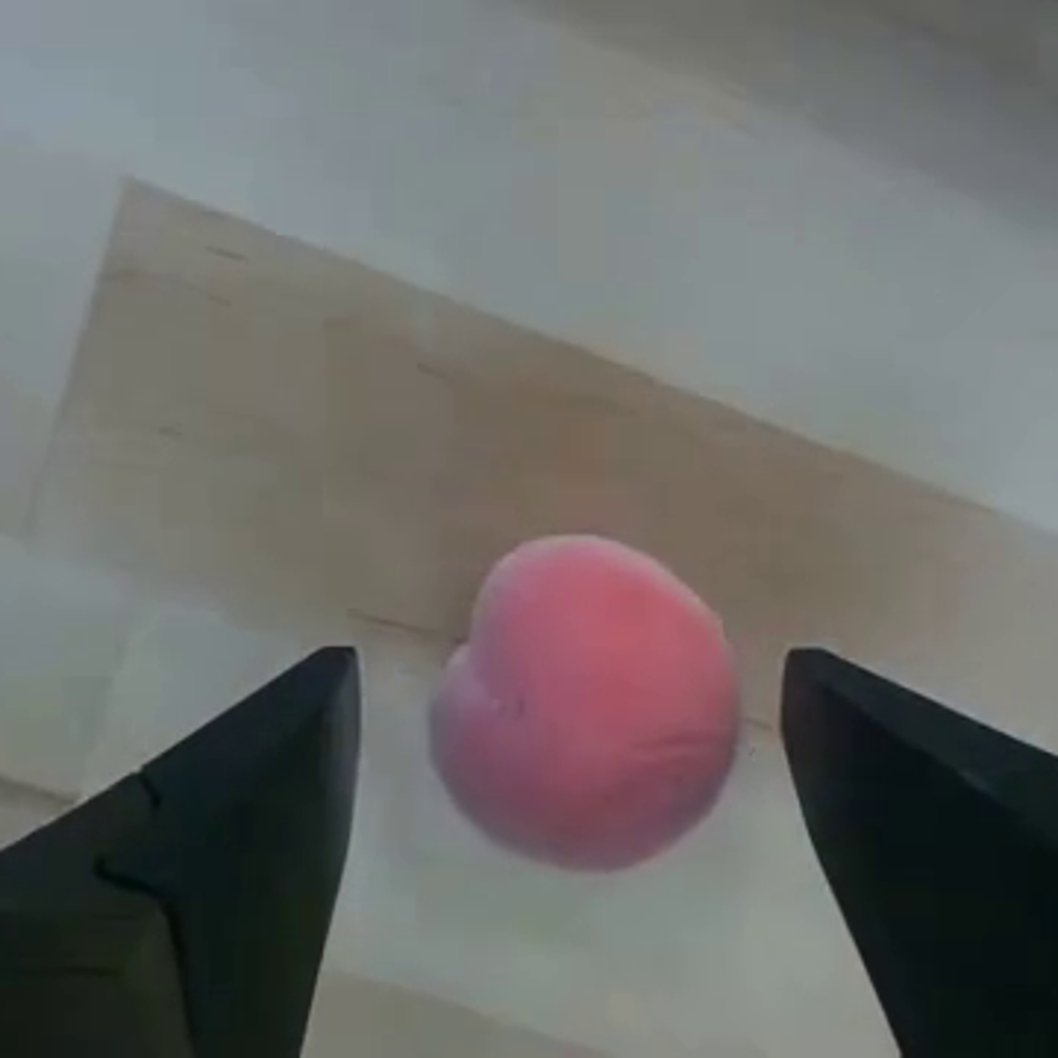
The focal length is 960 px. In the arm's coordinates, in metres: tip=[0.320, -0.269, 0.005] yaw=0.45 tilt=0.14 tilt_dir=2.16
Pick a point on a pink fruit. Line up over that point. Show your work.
Pink fruit: pixel (586, 703)
Going straight down, the gripper lands at: (599, 693)
Error right in the picture ≈ -0.001 m
Error up in the picture ≈ 0.002 m
Picture right, in the arm's axes = (cos(yaw), sin(yaw)) = (cos(0.45), sin(0.45)) = (0.900, 0.435)
Picture up, in the arm's axes = (-sin(yaw), cos(yaw)) = (-0.435, 0.900)
Move = error right * picture right + error up * picture up = -0.001 * (0.900, 0.435) + 0.002 * (-0.435, 0.900) = (-0.002, 0.001) m
New position = tip + move = (0.320, -0.269) + (-0.002, 0.001) = (0.318, -0.268) m
Length of the move = sqrt((-0.002)^2 + 0.001^2) = 0.002 m
Lined up before moving (within 0.02 m)? 0.002 < 0.02, so yes
